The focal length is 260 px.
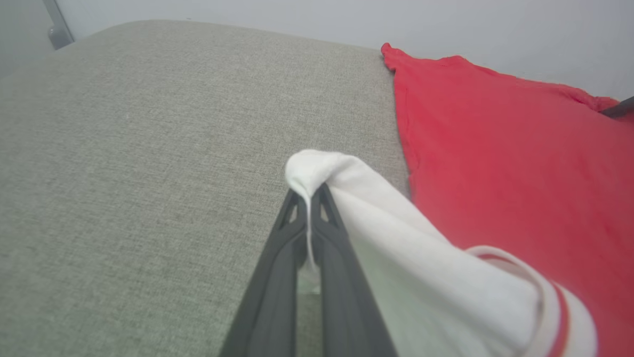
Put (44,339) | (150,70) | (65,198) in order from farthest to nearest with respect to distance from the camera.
(150,70), (65,198), (44,339)

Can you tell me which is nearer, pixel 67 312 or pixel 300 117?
pixel 67 312

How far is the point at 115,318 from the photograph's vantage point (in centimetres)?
11.6

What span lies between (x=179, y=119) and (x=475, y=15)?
54.5 cm

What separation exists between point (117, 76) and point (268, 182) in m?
0.20

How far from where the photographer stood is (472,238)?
144mm

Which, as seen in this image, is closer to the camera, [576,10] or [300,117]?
[300,117]

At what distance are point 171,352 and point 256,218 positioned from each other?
7.1 cm

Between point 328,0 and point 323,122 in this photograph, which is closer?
point 323,122

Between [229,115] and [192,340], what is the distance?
151mm

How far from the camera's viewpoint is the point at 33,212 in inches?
5.55

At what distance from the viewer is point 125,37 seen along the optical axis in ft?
0.98

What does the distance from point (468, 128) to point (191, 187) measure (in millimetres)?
216

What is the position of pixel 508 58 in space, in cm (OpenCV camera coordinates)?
(38.9, -24.4, 50.4)

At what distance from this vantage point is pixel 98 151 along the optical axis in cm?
17.1

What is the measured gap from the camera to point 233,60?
269mm

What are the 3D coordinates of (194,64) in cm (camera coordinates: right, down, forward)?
(-12.4, -11.5, 25.7)

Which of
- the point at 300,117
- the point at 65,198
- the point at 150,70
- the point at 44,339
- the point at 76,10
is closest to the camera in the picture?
the point at 44,339

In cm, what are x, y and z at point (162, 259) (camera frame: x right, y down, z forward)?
(-7.9, 4.1, 13.2)

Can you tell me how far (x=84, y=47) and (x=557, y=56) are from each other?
2.546 feet

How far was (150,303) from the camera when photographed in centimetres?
12.1

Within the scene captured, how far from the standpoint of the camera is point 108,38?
0.30 meters

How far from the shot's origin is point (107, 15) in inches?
22.44
